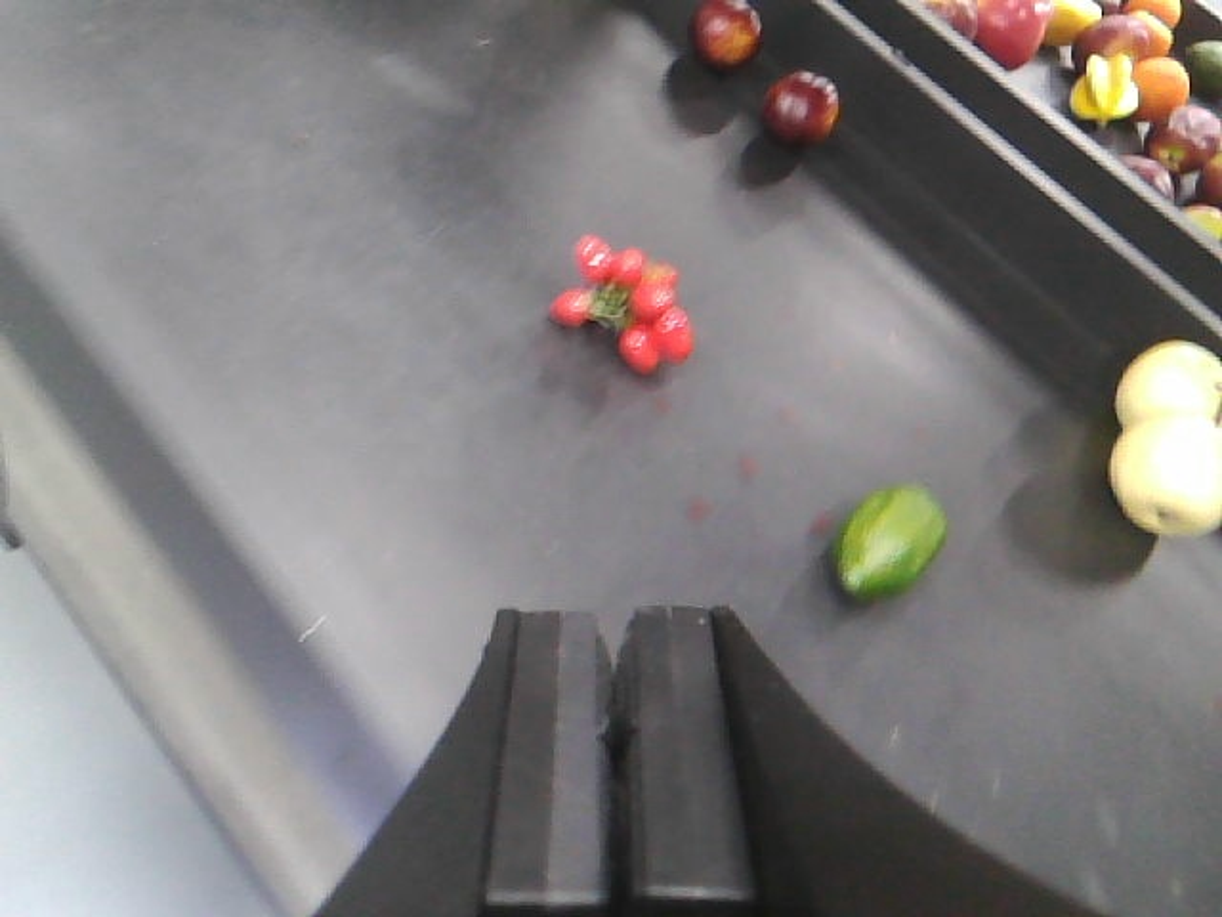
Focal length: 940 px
Prompt: Tell me how far into the scene the green fruit at (x=892, y=535) sits, measured from the camera. Answer in centimetres. Number only.
Response: 52.0

Prompt: Is the green fruit at (x=892, y=535) more than 3 cm wide, edge to edge?
Response: Yes.

